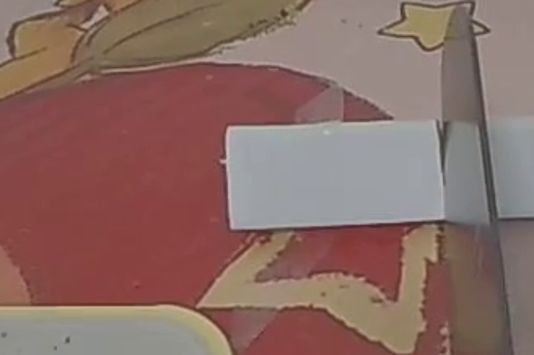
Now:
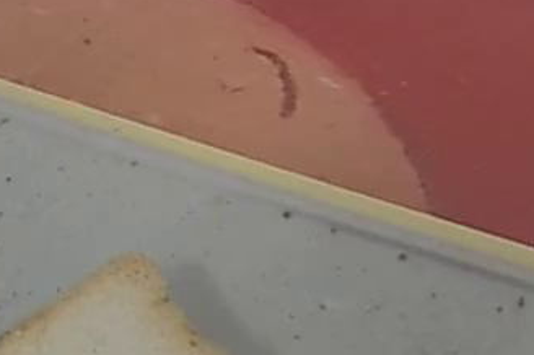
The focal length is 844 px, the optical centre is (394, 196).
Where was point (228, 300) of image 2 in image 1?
out of view
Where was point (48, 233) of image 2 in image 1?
out of view
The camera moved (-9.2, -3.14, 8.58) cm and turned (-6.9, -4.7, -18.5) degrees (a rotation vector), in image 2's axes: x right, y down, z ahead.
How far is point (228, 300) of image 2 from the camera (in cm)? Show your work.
In image 1: out of view, so can't triangulate
Depth by eye ~ 13.1 cm
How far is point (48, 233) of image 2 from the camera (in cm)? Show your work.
In image 1: out of view, so can't triangulate
Depth by eye ~ 13.8 cm
